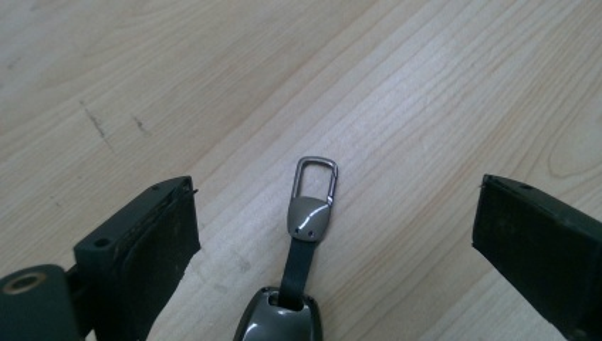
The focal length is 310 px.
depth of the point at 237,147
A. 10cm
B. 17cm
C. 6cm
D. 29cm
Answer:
B
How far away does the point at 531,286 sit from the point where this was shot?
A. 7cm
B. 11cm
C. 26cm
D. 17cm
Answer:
A
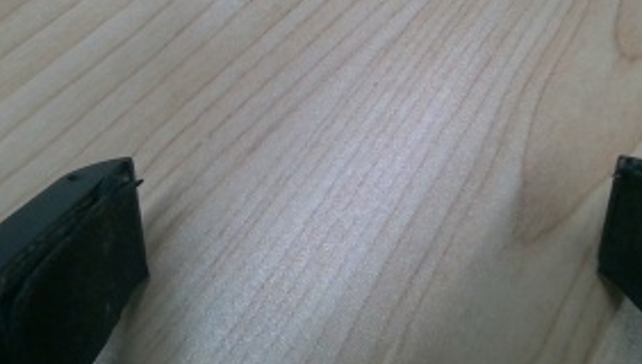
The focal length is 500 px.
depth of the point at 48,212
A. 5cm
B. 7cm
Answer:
B
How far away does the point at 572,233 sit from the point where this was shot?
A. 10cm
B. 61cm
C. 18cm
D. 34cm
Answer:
A
